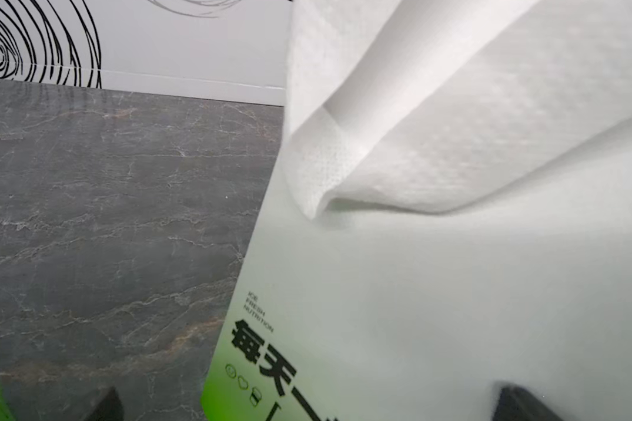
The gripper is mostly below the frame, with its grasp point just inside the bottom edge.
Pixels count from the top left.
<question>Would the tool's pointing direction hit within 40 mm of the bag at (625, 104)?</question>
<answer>no</answer>
